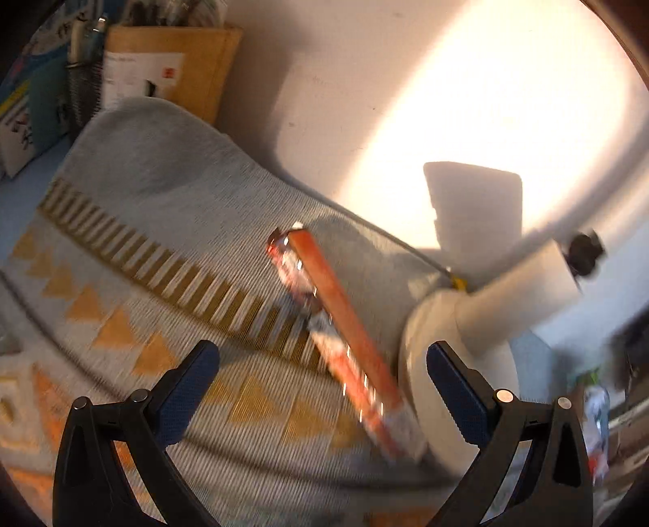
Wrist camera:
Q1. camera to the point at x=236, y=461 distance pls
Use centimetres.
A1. 8.3

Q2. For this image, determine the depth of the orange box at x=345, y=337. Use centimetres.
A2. 12.4

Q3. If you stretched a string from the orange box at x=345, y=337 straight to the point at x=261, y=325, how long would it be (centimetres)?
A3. 4.4

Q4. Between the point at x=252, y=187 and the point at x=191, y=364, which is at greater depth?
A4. point at x=252, y=187

